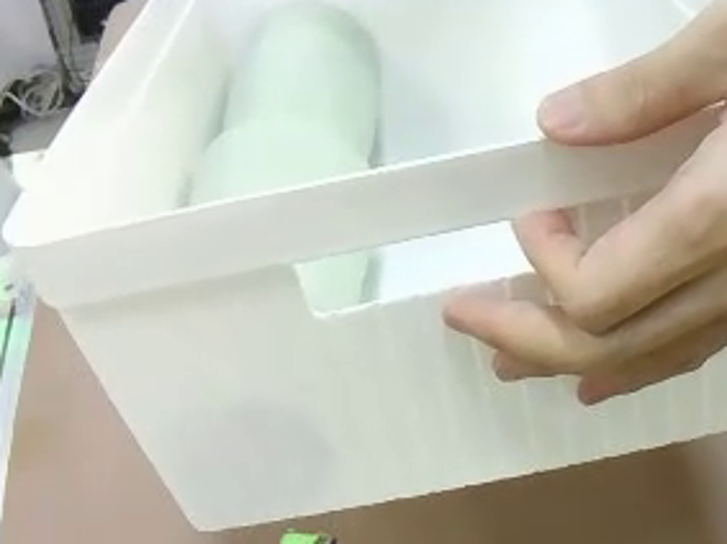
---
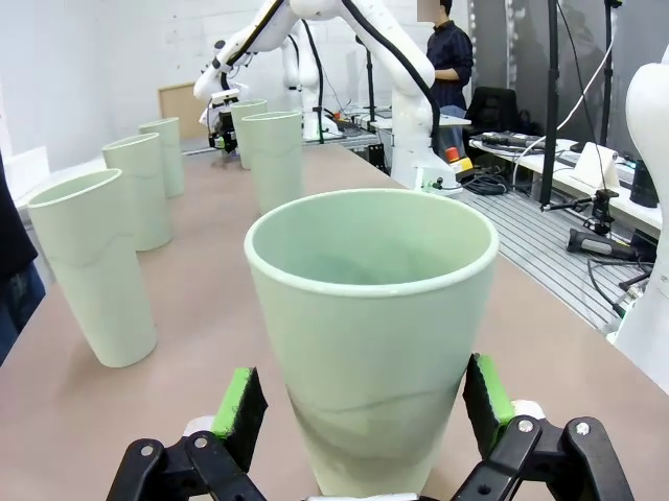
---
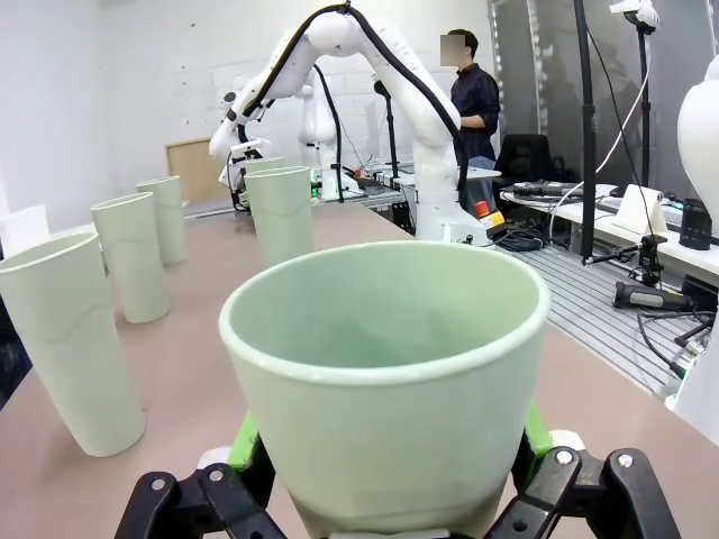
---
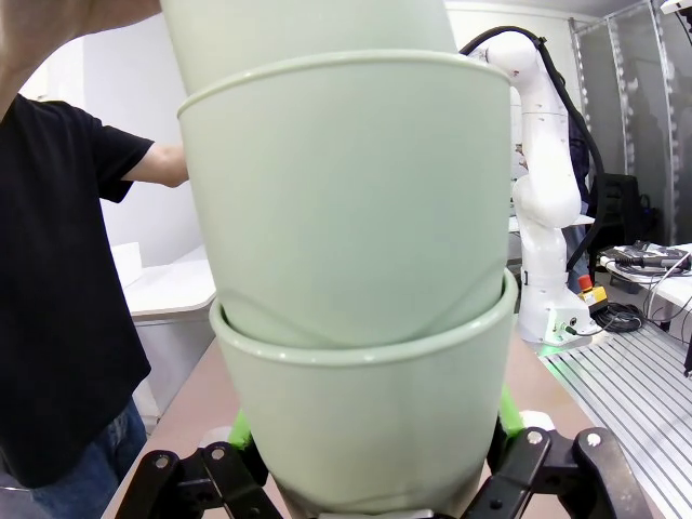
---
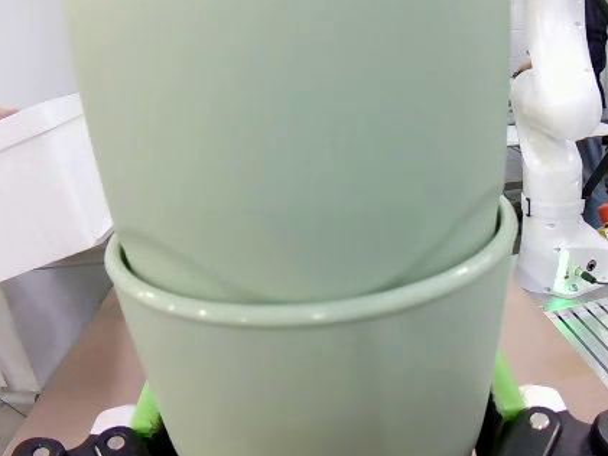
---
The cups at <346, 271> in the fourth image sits 0.07 m from the camera.
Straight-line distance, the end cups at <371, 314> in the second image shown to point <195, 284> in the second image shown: 0.37 m.
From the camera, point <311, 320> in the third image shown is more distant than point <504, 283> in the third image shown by 0.02 m.
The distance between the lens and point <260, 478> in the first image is 0.36 m.
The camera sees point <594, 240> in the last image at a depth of 0.88 m.
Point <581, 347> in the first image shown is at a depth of 0.25 m.
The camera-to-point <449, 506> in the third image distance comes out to 0.08 m.
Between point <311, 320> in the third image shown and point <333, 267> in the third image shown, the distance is 0.02 m.
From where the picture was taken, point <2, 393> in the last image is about 1.96 m away.
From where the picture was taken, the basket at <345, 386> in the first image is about 0.33 m away.
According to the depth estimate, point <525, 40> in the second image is 3.00 m from the camera.
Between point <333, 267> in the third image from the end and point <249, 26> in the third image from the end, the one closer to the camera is point <333, 267> in the third image from the end.
